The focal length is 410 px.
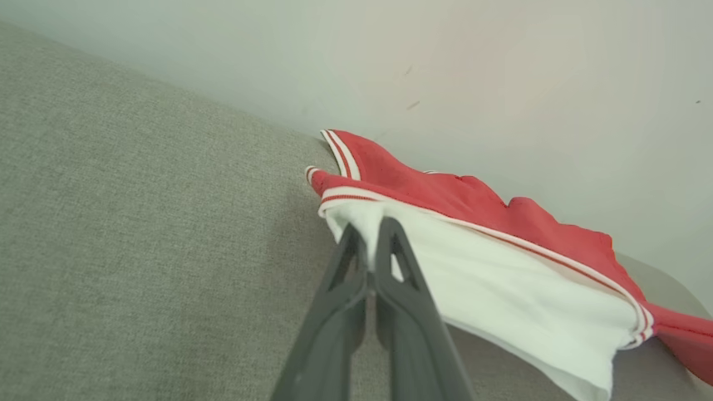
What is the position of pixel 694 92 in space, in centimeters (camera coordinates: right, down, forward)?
(46.3, -14.8, 53.1)

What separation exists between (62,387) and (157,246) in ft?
0.23

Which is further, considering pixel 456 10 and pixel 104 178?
pixel 456 10

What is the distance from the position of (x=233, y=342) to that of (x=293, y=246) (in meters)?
0.07

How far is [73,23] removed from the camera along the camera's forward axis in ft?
1.29

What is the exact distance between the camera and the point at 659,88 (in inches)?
20.50

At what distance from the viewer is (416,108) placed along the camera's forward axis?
1.658 feet

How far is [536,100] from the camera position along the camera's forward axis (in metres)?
0.51

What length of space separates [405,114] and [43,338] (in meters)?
0.43

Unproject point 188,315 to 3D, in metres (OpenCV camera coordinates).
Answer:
(-0.074, 0.051, 0.180)

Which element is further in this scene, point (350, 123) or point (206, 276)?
point (350, 123)

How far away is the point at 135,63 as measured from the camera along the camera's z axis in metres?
0.43

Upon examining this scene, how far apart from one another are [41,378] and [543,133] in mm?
575

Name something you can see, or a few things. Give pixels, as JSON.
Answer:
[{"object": "white sleeve", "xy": [517, 290]}]

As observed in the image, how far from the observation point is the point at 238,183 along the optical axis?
249 mm

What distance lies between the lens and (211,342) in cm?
17.6

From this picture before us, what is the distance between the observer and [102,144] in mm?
222

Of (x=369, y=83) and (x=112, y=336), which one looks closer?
(x=112, y=336)
